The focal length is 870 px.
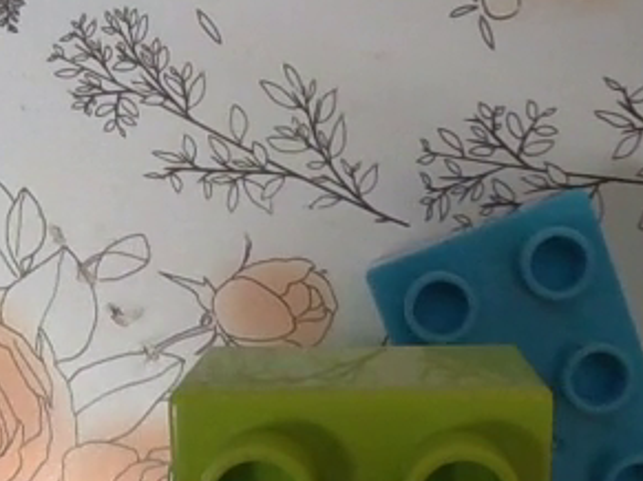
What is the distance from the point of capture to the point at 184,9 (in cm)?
13.6

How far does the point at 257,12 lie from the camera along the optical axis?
0.444 feet

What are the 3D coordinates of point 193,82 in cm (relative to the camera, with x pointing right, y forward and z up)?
(-1.9, 13.6, 2.4)

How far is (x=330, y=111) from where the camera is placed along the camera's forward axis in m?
0.135

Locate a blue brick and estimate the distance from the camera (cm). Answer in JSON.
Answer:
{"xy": [575, 418], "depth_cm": 11.3}

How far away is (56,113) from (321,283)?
0.159 ft

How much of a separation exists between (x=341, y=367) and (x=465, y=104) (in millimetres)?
66

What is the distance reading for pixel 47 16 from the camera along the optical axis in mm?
137

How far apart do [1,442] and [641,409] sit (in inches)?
3.92

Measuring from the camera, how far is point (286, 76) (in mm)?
135

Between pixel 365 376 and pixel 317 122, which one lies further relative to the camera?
pixel 317 122

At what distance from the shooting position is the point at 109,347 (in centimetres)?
13.8

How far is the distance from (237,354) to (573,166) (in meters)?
0.070

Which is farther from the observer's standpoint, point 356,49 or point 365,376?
point 356,49

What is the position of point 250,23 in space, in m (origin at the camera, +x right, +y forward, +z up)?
(-0.011, 0.135, 0.032)

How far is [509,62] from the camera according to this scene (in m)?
0.133

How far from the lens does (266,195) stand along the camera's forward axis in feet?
0.445
